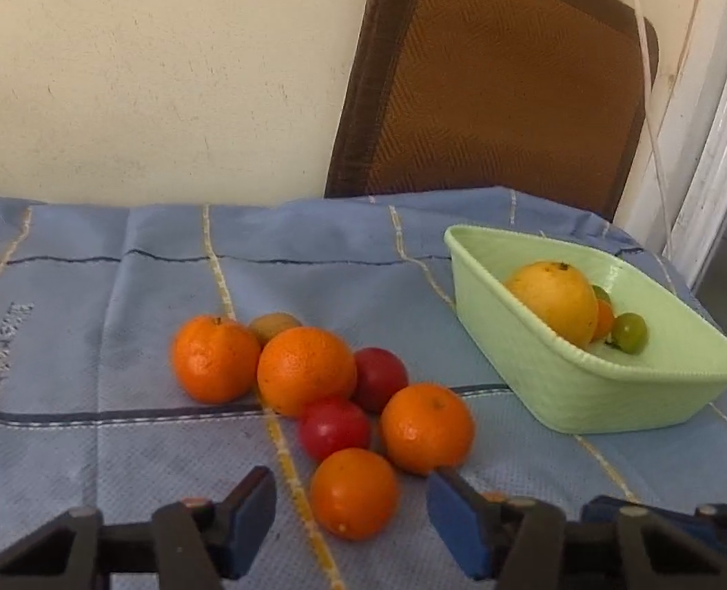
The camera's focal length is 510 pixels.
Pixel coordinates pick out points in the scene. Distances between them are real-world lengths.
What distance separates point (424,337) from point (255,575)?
approximately 0.183 meters
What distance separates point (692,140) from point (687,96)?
approximately 0.061 meters
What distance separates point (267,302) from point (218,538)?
approximately 0.210 meters
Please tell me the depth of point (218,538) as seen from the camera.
approximately 0.091 meters
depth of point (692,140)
approximately 0.550 meters
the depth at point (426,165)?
approximately 0.475 meters
